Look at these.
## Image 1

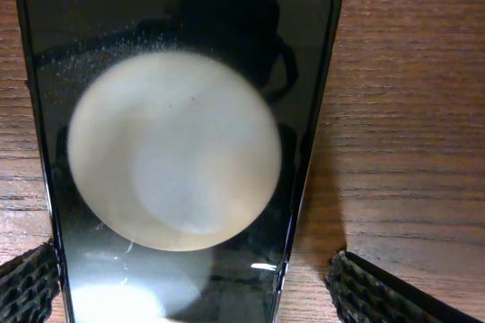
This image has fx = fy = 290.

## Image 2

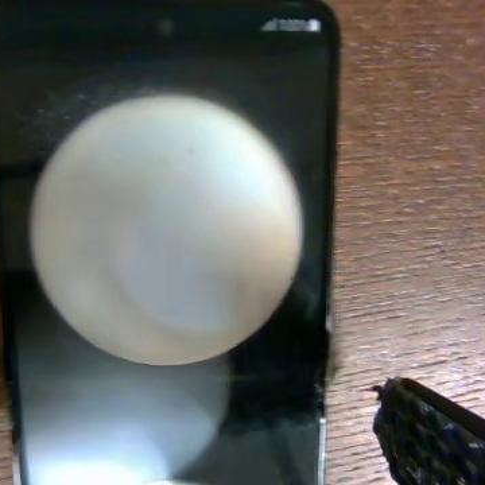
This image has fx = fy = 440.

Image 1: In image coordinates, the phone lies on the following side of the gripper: left.
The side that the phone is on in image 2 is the left.
